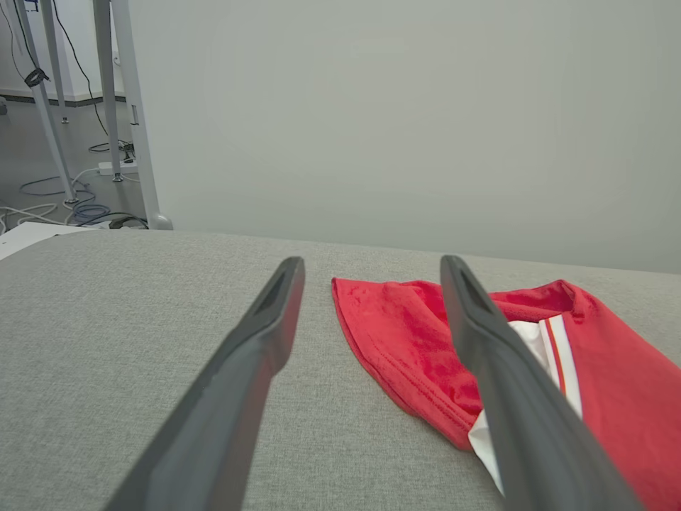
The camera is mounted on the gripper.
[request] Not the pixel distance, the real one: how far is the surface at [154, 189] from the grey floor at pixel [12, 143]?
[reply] 173.3 cm
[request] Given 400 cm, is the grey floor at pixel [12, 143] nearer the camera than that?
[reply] yes
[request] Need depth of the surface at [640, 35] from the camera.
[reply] 47.3 cm
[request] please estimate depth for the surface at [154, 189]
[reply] 68.8 cm
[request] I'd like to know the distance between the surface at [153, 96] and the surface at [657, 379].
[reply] 74.3 cm
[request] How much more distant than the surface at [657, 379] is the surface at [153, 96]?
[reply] 37.8 cm
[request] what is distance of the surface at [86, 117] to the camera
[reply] 226.2 cm
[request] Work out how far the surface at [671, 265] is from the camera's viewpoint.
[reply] 67.1 cm
